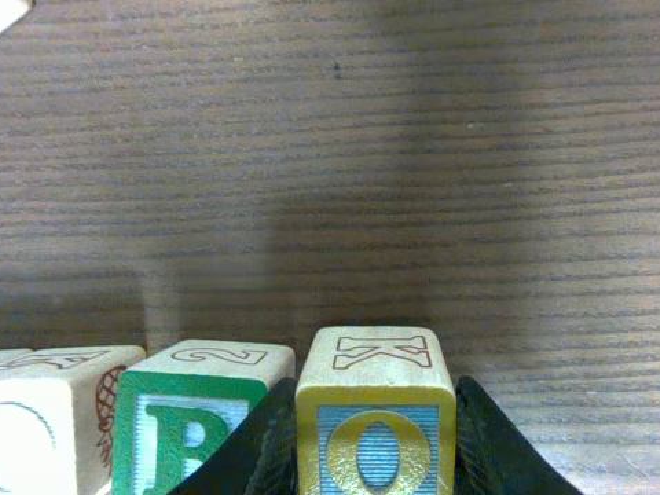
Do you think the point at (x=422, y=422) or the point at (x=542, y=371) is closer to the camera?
The point at (x=422, y=422)
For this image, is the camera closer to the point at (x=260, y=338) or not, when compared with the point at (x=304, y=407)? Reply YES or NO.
NO
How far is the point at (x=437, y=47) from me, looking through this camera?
11.3 cm
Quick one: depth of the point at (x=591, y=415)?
11.0 cm
